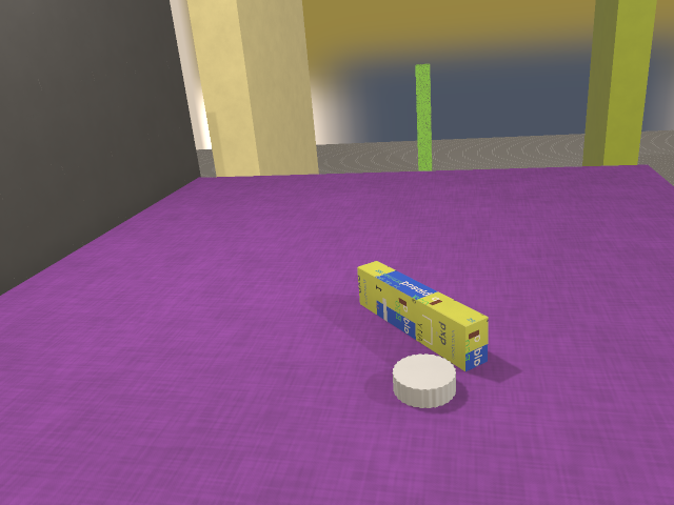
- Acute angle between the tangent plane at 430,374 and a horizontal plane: 0°
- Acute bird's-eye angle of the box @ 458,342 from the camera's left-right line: 59°
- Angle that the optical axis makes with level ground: 22°
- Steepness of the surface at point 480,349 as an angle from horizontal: 90°
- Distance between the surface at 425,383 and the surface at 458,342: 0.06 m
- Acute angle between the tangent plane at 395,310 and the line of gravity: 0°
